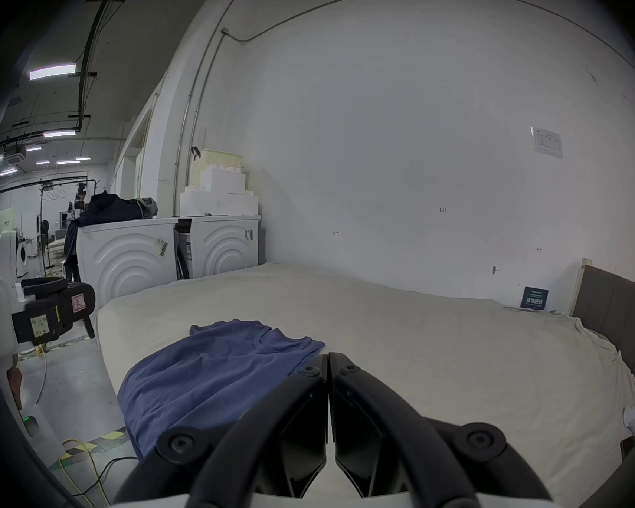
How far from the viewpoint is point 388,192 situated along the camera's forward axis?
1.149 meters

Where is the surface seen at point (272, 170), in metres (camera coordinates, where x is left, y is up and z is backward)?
(0.368, 0.666, -1.594)

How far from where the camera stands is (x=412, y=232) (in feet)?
3.614

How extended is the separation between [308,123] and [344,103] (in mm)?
305

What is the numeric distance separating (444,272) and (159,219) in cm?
155.4

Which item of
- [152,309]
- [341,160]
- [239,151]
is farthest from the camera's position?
[239,151]

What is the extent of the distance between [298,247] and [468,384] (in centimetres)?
133.3

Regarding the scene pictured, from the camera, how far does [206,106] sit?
5.494 ft

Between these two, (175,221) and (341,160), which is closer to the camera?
(175,221)

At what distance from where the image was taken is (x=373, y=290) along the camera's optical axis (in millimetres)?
1020

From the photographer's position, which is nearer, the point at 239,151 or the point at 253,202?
the point at 253,202

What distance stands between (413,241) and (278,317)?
84.0cm

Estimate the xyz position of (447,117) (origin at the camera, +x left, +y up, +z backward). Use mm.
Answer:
(-724, 797, -893)

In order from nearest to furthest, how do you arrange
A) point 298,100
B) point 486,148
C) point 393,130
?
point 486,148 → point 393,130 → point 298,100

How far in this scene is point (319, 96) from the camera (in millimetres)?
1295

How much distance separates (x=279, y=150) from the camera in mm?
1532

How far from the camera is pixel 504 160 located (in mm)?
760

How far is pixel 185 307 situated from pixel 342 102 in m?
1.504

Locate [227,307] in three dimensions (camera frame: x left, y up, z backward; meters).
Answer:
(0.343, -0.197, -0.736)

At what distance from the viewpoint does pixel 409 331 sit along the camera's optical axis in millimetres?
619

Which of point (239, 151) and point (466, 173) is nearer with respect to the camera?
point (466, 173)

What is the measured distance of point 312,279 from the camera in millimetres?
1158

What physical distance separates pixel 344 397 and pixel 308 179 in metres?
1.473
